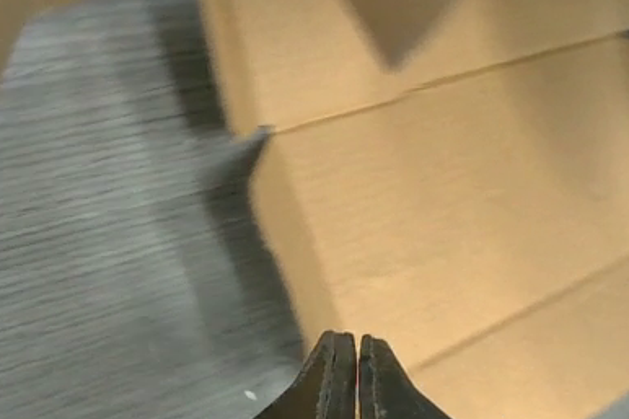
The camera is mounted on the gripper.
With respect to the fingers, the box at column 486, row 160 is located on the right.
Moving straight along its axis, the tool tip reaches the level of the box at column 486, row 160 after 10.7 centimetres.
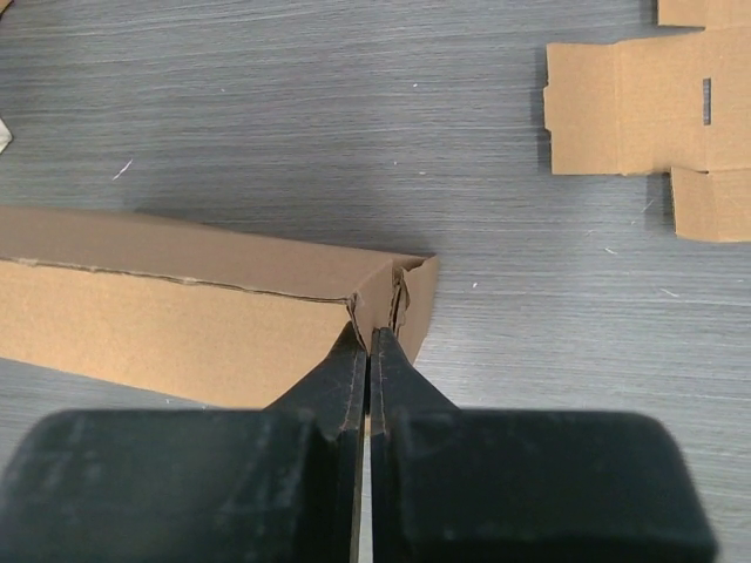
With respect to the fingers, the box at column 658, row 104 is located on the right.
Moving straight along its axis, the tool tip reaches the level of the box at column 658, row 104 after 20.2 centimetres.
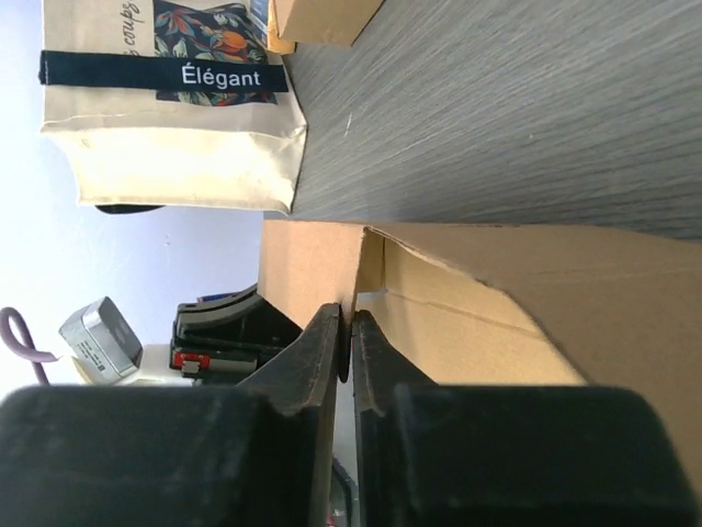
With respect to the fingers, the box at column 305, row 21 is located on the left.
Moving straight along its axis, the tool tip reaches the level of the box at column 305, row 21 after 25.5 centimetres.
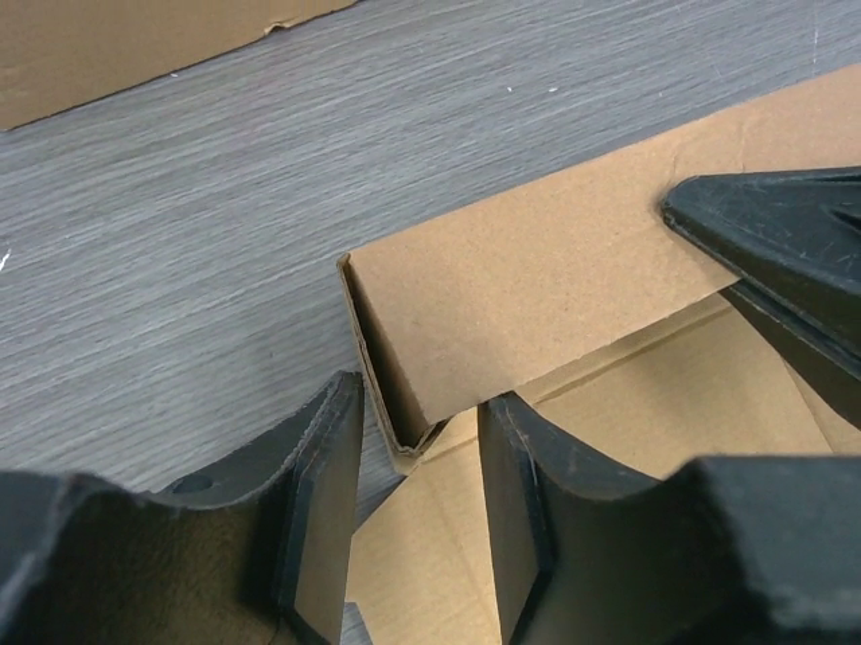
With respect to the fingers, the box at column 70, row 54 is located on the left.
Moving straight along its axis, the tool tip reaches the level of the box at column 70, row 54 after 12.8 centimetres.
